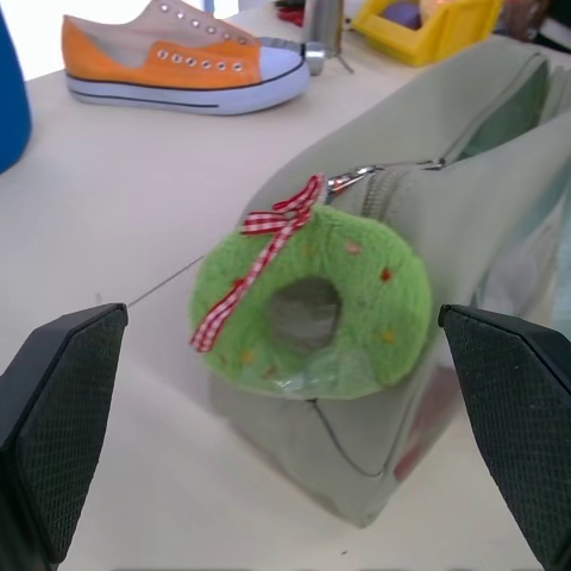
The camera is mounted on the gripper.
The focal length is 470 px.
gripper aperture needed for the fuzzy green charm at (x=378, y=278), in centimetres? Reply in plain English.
The real-world width of the fuzzy green charm at (x=378, y=278) is close to 4.8 cm.
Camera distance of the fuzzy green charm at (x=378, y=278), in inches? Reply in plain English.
The fuzzy green charm at (x=378, y=278) lies at roughly 4.9 in from the camera.
